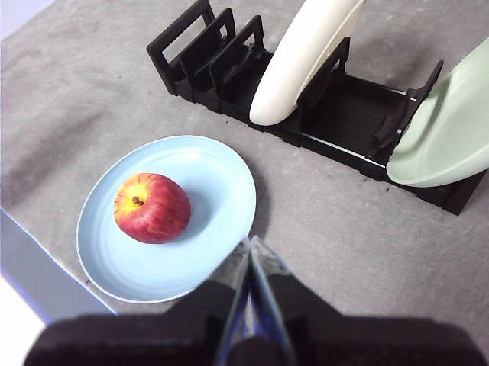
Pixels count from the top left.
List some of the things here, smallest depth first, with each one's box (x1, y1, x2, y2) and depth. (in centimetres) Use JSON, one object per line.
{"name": "white plate", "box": [250, 0, 365, 126], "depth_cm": 26.5}
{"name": "red apple", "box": [114, 173, 191, 243], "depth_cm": 32.8}
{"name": "light green plate", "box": [387, 38, 489, 187], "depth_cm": 33.5}
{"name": "light blue plate", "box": [77, 136, 256, 303], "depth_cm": 39.7}
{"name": "black dish rack", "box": [147, 0, 486, 215], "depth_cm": 41.0}

